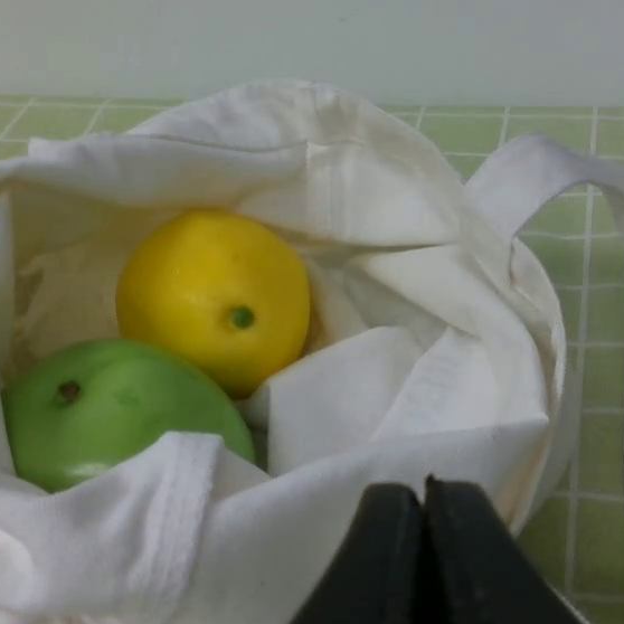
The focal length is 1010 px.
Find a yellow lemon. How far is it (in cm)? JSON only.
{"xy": [211, 291], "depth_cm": 30.6}
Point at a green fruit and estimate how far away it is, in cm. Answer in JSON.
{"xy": [112, 391], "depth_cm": 27.0}
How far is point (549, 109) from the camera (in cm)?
57.8
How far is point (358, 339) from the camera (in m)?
0.322
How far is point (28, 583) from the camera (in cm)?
20.7
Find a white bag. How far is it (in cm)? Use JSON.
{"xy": [141, 574], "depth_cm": 21.1}
